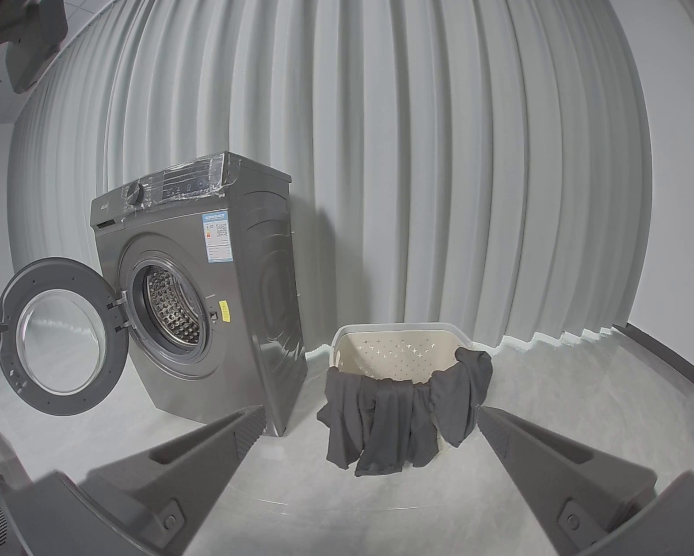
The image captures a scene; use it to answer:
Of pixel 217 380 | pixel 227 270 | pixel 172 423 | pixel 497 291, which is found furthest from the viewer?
pixel 497 291

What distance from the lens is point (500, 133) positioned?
825 millimetres

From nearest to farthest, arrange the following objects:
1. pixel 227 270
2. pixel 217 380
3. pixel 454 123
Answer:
pixel 227 270 < pixel 217 380 < pixel 454 123

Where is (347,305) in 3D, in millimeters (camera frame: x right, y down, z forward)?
(1, 128, 1079)

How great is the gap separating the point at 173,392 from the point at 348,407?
2.210 ft

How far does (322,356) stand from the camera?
3.805 feet

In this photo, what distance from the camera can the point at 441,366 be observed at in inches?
27.64

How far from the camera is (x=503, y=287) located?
98.0 cm

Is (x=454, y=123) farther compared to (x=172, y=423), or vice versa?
(x=454, y=123)

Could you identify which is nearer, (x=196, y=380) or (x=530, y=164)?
(x=196, y=380)

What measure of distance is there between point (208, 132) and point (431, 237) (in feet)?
3.698

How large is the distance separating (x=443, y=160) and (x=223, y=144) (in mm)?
998

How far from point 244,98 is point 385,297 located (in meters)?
1.115

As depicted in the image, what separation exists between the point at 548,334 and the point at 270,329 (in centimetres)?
151.2

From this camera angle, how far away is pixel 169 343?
2.144 ft

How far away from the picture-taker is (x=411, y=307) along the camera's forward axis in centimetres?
108.9

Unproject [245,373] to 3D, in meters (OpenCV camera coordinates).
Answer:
(-0.285, 0.258, 0.578)

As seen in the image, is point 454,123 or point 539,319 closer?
point 454,123

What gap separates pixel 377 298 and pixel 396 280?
136 mm

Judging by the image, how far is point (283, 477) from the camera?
0.524m

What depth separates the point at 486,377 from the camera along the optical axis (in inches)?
17.51

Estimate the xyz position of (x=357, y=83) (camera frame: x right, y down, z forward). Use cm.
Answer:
(3.1, -85.4, 83.7)

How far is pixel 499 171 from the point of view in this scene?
0.877 m
